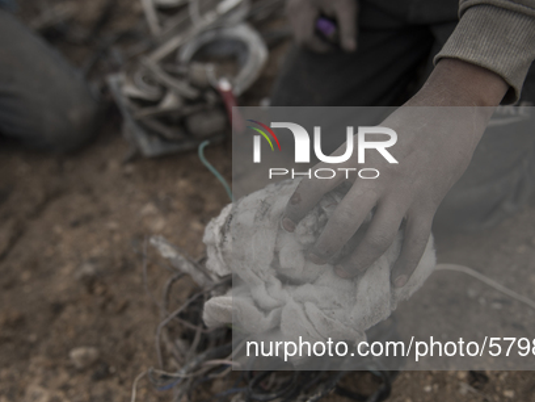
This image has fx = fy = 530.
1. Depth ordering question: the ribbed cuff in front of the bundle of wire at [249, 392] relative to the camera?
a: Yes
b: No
a: Yes
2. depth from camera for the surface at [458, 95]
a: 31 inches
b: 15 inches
b: 15 inches
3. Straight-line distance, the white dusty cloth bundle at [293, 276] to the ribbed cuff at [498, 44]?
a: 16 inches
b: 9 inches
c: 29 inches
b: 9 inches
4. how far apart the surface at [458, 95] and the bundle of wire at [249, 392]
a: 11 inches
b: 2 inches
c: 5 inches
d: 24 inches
a: 11 inches
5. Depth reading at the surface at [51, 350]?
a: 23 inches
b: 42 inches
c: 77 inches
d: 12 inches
a: 23 inches
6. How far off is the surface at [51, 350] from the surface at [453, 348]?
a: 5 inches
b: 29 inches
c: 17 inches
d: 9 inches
c: 17 inches
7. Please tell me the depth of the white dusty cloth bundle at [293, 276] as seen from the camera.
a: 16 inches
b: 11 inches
a: 16 inches
